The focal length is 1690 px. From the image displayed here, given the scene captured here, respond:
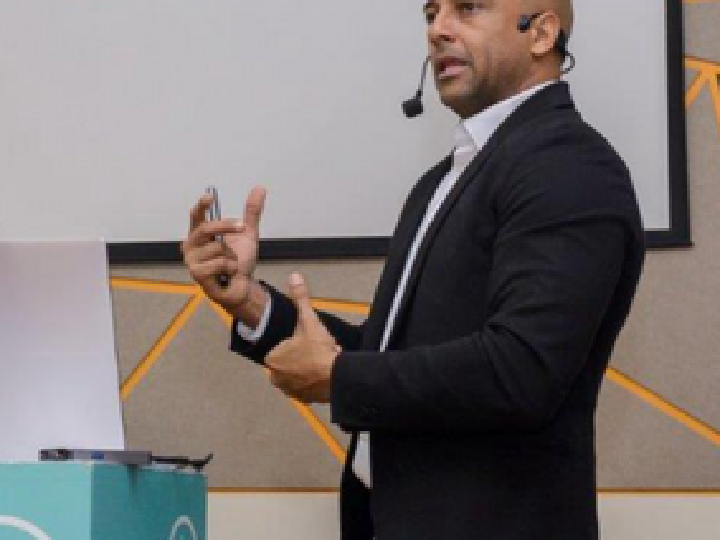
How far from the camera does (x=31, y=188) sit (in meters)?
3.71

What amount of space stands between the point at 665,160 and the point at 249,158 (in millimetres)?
879

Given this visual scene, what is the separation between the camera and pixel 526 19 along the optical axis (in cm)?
250

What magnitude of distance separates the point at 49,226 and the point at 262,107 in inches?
21.2

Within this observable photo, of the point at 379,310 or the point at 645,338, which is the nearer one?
the point at 379,310

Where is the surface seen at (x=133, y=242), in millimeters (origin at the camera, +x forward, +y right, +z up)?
(3661, -493, 60)

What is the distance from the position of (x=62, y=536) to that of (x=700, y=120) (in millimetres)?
1884

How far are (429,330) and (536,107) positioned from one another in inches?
14.3

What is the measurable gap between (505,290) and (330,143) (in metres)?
1.52

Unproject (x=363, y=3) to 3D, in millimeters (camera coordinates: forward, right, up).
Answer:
(3623, 8, 573)

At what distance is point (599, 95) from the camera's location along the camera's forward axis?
351cm

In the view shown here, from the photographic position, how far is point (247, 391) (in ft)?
11.9

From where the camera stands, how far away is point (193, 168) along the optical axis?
12.0ft

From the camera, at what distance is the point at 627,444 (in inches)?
137

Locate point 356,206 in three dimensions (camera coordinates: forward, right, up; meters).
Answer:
(3.58, -0.01, 0.13)

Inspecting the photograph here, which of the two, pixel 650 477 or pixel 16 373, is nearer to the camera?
pixel 16 373

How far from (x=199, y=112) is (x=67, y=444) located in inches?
57.1

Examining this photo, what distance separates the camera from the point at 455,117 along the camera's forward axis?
3.55 m

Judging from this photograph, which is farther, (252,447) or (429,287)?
(252,447)

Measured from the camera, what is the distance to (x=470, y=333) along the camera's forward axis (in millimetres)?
2235

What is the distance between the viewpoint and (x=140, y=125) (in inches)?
145
